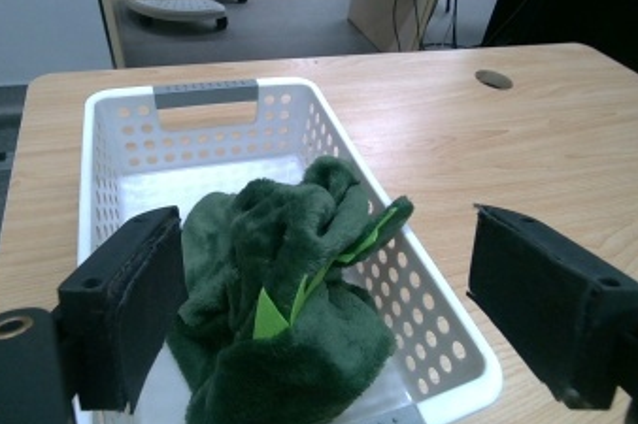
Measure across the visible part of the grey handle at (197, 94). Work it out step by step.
Actual size ≈ 7.7 cm
Opposite edges: (155, 98), (257, 89)
Apparent size = √((257 - 155)² + (98 - 89)²) = 102 px
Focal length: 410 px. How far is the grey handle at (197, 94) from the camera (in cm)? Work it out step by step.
Distance from the camera = focal length × actual size / apparent size = 410 × 7.7 / 102 = 31.0 cm
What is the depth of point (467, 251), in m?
0.322
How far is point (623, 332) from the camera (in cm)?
6.6
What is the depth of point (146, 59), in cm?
154.6
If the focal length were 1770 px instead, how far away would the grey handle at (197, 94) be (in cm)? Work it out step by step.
Distance from the camera = focal length × actual size / apparent size = 1770 × 7.7 / 102 = 133.6 cm
